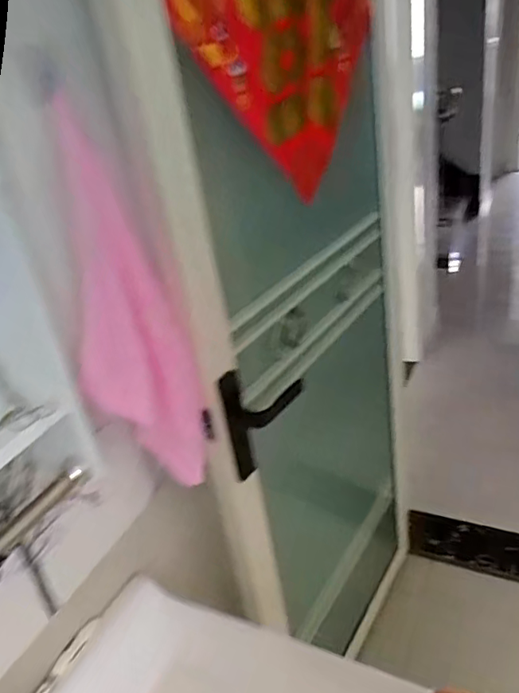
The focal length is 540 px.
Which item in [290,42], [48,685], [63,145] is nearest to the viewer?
[63,145]

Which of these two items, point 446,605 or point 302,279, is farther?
point 446,605

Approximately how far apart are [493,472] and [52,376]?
68.41 inches

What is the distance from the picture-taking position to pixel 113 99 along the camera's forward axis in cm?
56.9

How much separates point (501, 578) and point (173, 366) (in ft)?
4.45

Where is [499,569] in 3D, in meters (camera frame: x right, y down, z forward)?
(0.703, 0.652, 1.583)

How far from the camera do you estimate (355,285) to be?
1.09 meters

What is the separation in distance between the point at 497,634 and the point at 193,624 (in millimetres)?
1209

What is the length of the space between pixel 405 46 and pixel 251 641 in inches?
91.86

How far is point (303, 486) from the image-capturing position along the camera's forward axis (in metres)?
1.99

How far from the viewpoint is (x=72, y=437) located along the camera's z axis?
537 mm

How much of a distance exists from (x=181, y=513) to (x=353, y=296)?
527 mm

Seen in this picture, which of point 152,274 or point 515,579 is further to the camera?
point 515,579

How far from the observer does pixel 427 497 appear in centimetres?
186.9

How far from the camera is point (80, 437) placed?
54.0 cm

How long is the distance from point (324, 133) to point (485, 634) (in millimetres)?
1442

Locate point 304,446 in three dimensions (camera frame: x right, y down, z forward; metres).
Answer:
(0.159, 0.353, 1.911)

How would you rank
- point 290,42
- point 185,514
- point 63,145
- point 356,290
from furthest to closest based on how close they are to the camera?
1. point 356,290
2. point 185,514
3. point 290,42
4. point 63,145

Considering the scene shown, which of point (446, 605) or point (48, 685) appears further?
point (446, 605)

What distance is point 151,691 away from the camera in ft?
2.10

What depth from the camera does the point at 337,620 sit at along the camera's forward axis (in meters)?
1.58

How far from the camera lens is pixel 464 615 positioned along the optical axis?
1.57 metres

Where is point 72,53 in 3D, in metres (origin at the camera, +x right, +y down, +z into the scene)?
(-0.184, -0.287, 0.530)
